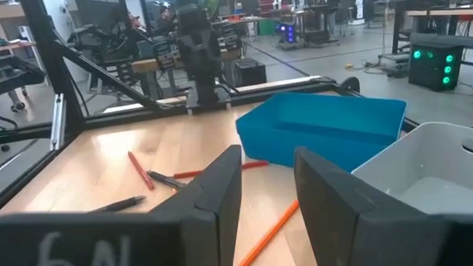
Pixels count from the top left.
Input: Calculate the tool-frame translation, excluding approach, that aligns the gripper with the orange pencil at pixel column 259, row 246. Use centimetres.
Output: right: 0.5 centimetres; down: 18.2 centimetres
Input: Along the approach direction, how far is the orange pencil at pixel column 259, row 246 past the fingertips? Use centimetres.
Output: 13.0 centimetres
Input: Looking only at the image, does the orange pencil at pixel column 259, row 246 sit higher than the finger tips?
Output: no
